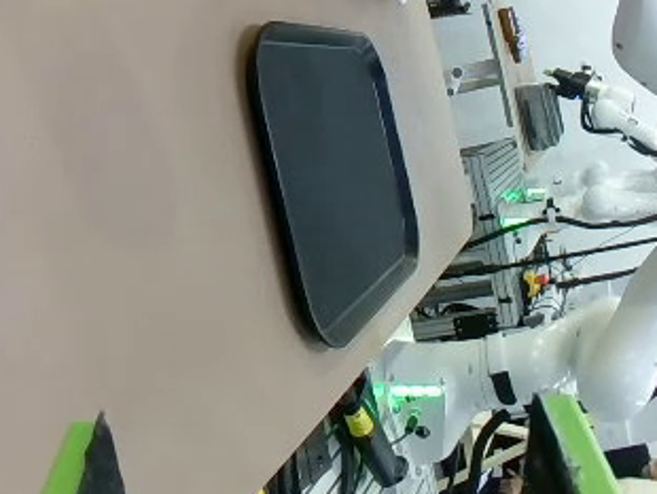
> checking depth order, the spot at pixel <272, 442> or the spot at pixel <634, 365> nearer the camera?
spot at pixel <272, 442>
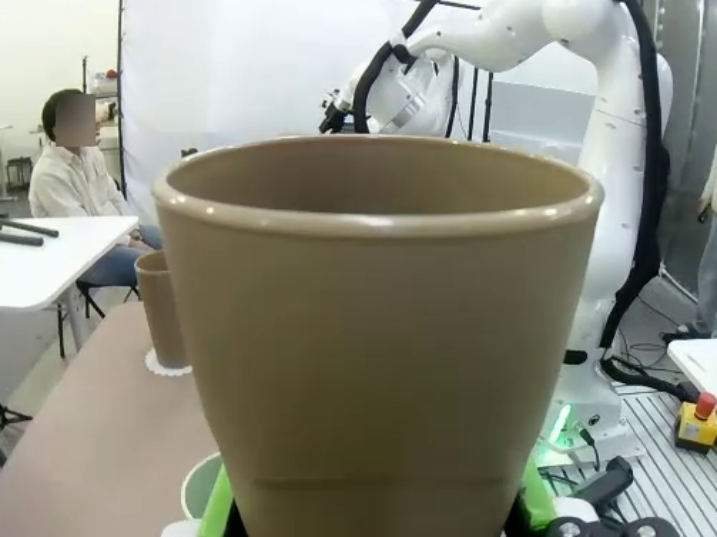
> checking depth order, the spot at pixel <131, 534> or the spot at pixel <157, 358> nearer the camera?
spot at pixel <131, 534>
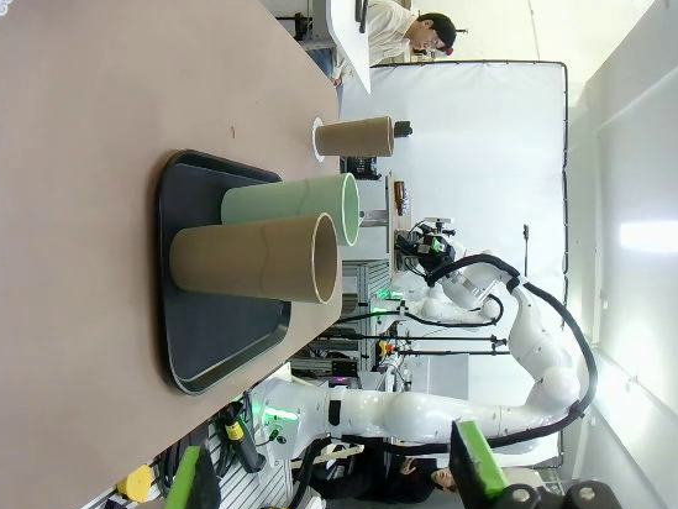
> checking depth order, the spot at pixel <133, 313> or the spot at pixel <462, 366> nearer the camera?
spot at pixel <133, 313>
